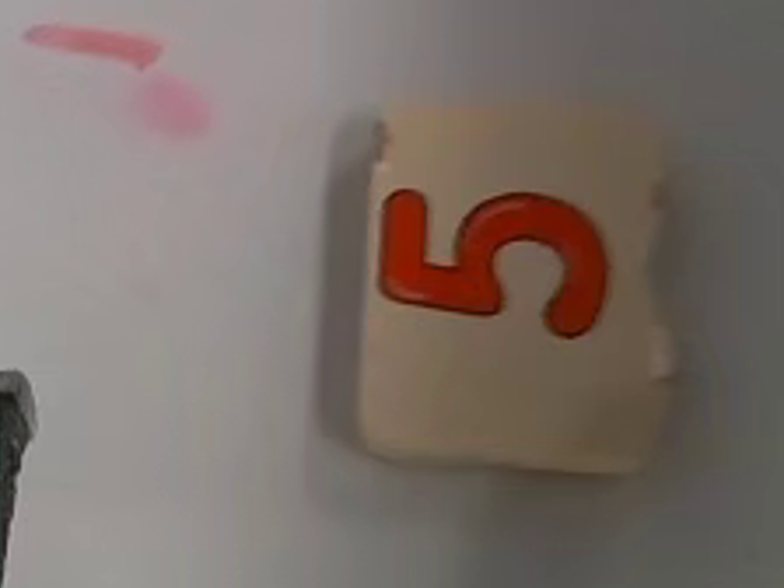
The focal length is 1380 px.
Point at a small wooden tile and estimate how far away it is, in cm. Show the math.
Location: (512, 337)
Opposite edges: (369, 275), (652, 294)
Size in pixels = sqrt((652 - 369)^2 + (294 - 275)^2) = 284 px
Physical size: about 2.6 cm
Depth = focal length * physical size / size in pixels = 1380 * 2.6 / 284 = 12.6 cm
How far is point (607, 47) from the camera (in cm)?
14.3
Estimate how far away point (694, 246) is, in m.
0.133
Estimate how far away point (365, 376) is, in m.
0.124
